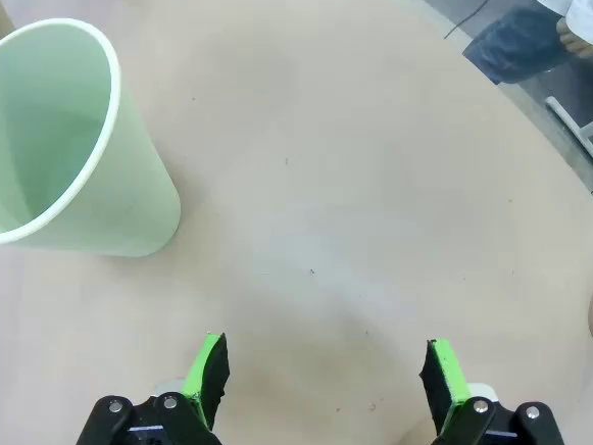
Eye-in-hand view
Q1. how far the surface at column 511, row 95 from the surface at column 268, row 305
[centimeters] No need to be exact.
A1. 162 centimetres

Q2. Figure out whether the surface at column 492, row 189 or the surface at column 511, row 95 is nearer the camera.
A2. The surface at column 492, row 189

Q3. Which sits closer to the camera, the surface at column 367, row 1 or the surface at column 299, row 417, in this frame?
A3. The surface at column 299, row 417

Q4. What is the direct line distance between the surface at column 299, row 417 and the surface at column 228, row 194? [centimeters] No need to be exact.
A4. 17 centimetres

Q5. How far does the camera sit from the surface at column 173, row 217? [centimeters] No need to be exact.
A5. 23 centimetres

